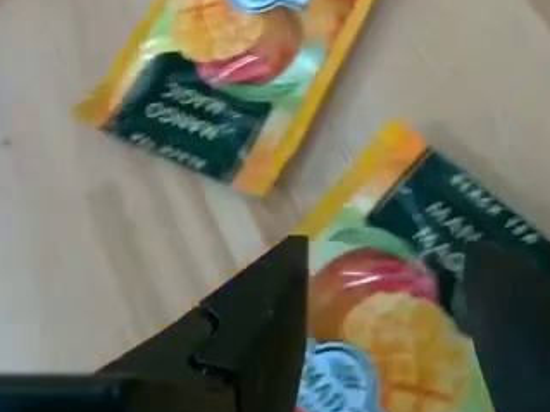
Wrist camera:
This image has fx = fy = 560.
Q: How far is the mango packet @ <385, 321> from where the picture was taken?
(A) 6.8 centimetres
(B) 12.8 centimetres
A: (B) 12.8 centimetres
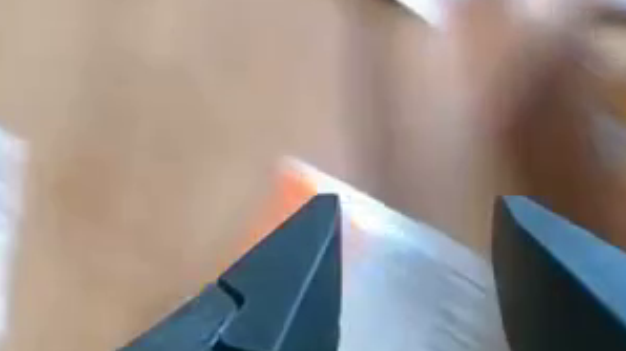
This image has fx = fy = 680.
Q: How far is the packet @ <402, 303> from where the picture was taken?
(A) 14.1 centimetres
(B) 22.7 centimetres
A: (B) 22.7 centimetres
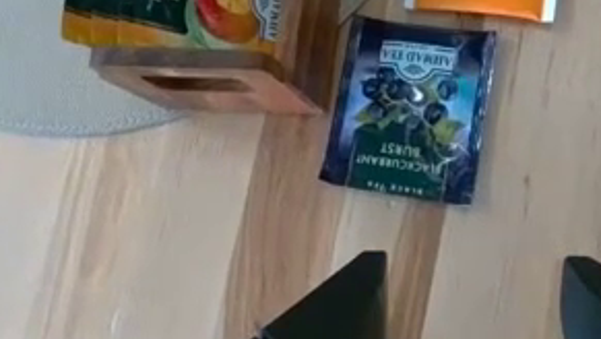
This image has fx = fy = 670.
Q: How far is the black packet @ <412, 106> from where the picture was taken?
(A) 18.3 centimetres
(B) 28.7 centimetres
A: (B) 28.7 centimetres
